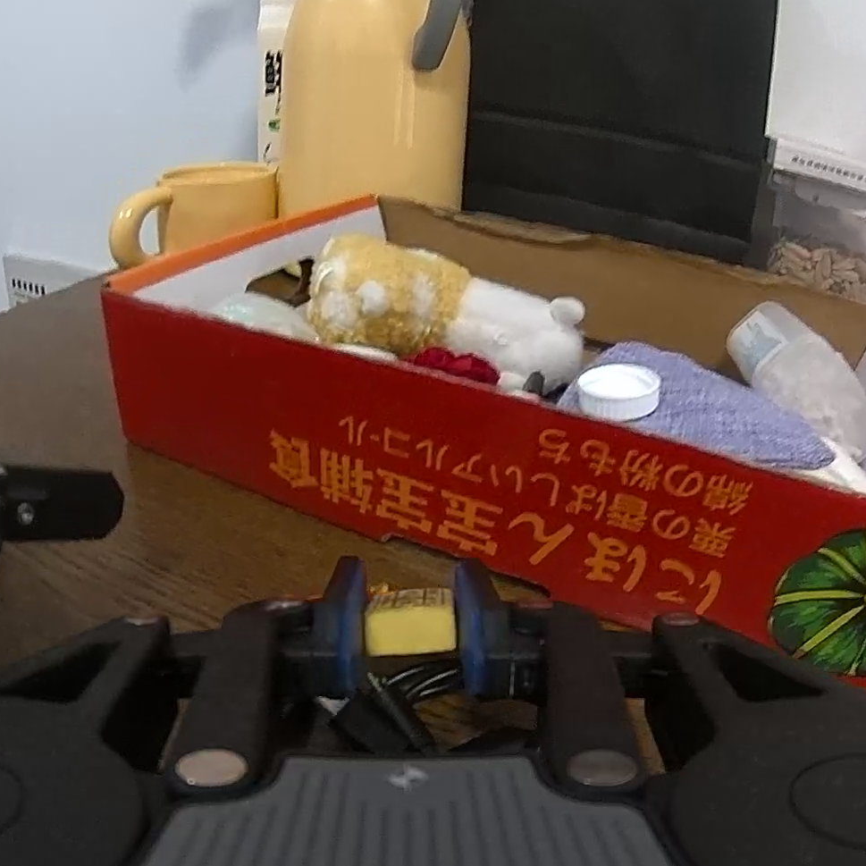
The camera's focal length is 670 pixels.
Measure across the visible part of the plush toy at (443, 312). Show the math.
Actual size ≈ 12.8 cm
Opposite edges: (311, 281), (582, 345)
Size in pixels = √((582 − 311)² + (345 − 281)²) = 278 px
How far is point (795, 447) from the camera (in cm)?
17.9
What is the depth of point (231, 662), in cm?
7.7
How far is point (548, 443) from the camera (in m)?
0.18
